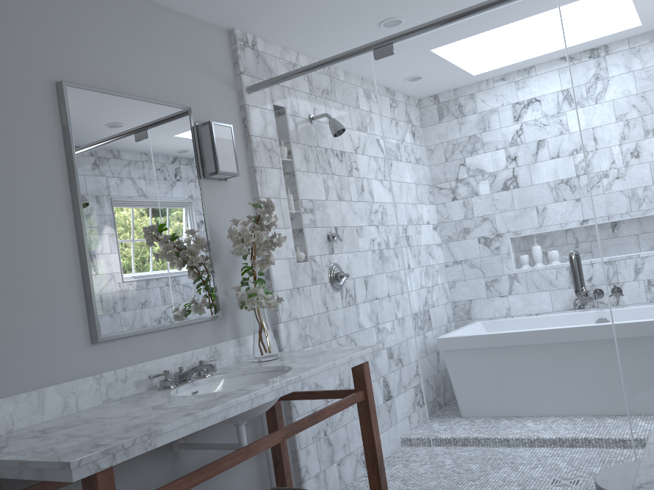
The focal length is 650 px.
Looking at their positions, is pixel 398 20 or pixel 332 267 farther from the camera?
pixel 332 267

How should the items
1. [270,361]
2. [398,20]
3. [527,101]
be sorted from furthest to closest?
1. [527,101]
2. [398,20]
3. [270,361]

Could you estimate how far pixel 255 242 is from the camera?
2.84m

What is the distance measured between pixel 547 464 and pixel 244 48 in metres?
3.56

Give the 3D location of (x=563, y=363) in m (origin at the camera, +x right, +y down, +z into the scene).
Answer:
(1.96, 0.98, 5.42)

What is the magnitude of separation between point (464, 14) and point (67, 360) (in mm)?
2088

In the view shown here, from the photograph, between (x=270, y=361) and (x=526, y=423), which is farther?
(x=526, y=423)

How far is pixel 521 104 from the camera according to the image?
730cm

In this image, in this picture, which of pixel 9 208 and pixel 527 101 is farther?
pixel 527 101

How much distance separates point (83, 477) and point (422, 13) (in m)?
2.94

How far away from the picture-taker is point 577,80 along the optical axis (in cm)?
711

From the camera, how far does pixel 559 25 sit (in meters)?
7.29

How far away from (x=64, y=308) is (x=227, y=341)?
0.86 metres

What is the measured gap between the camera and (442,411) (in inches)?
244

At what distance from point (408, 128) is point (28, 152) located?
19.4ft

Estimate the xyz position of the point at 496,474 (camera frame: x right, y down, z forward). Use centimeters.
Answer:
(124, 168, 478)

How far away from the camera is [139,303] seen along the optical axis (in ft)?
8.37

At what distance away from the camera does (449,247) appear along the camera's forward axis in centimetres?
712

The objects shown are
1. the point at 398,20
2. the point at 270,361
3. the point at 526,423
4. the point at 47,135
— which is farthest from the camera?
the point at 526,423

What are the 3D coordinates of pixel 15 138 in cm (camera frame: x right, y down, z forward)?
(-107, -37, 223)

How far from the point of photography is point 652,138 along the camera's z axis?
6.52 m

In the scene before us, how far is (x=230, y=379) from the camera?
270 centimetres

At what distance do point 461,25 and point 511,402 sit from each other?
3894mm
